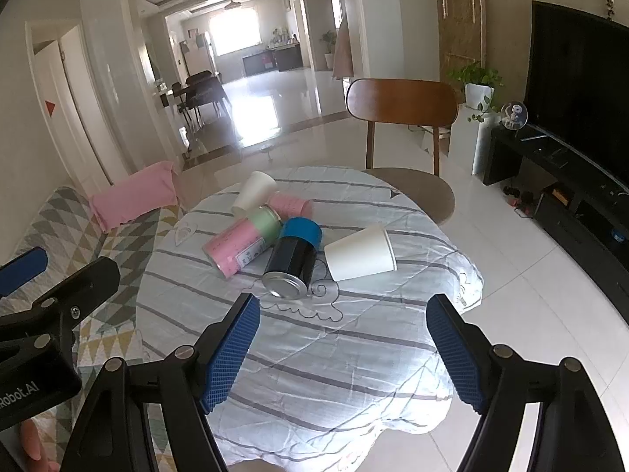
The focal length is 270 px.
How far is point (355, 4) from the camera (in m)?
2.099
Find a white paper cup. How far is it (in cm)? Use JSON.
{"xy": [364, 253], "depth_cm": 35.2}
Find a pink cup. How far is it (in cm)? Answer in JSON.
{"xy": [289, 205], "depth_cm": 44.9}
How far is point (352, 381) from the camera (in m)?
0.275
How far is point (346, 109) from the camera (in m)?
3.153
